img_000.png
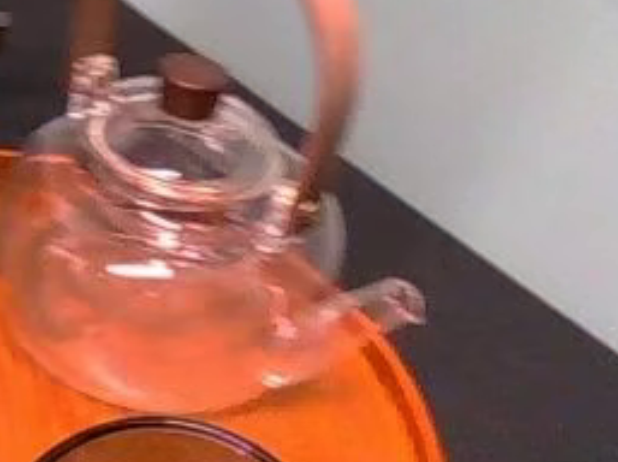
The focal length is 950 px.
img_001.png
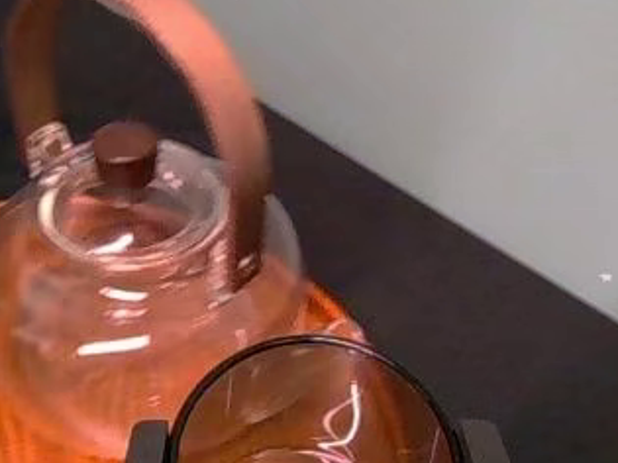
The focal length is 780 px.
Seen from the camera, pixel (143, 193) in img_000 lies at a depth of thirty-four centimetres.
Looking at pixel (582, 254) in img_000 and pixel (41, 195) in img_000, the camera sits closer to pixel (41, 195) in img_000.
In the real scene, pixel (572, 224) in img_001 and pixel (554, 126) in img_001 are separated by five centimetres, point to point.
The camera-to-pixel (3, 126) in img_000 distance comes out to fifty-three centimetres.
